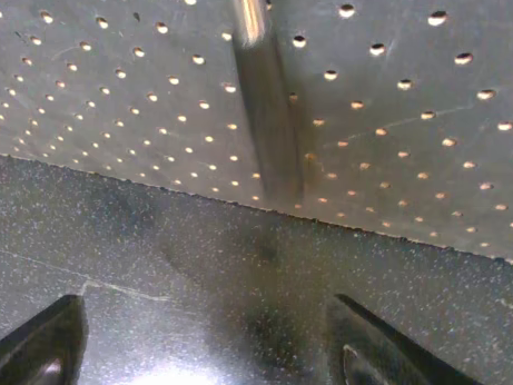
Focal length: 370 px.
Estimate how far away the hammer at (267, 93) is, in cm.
16.0
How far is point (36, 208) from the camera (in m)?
0.268
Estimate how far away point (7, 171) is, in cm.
28.4
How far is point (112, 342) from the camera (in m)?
0.224
